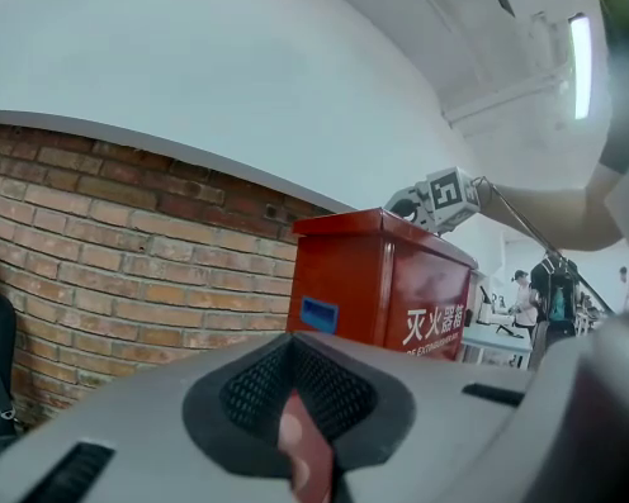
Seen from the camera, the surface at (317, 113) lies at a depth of 54 centimetres.
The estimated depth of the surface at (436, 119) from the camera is 137 centimetres.
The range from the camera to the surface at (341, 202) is 59 centimetres.
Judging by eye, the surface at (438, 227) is 31 centimetres from the camera.
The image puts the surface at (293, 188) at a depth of 52 centimetres.
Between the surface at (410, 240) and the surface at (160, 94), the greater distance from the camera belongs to the surface at (160, 94).
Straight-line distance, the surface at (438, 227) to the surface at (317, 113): 51 centimetres.
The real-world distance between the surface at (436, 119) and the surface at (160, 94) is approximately 201 centimetres.
